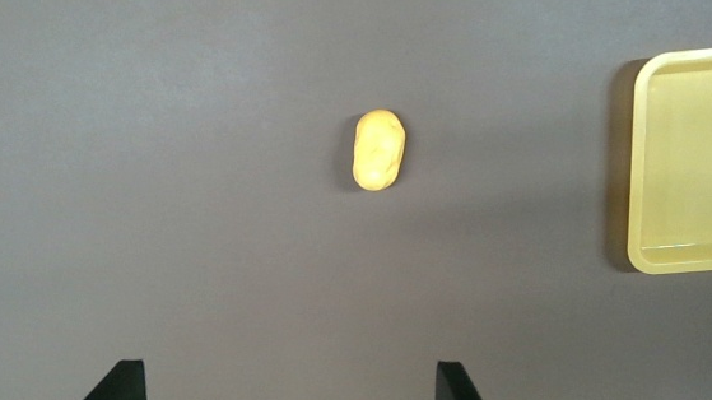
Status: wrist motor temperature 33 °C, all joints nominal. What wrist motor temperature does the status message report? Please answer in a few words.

33 °C

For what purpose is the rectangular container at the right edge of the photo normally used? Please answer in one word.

Holding

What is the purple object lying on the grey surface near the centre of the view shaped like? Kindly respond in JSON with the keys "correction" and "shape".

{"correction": "The object is yellow, not purple.", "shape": "a rounded oblong"}

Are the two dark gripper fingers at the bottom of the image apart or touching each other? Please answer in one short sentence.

The gripper fingers are apart.

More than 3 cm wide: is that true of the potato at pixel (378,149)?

yep

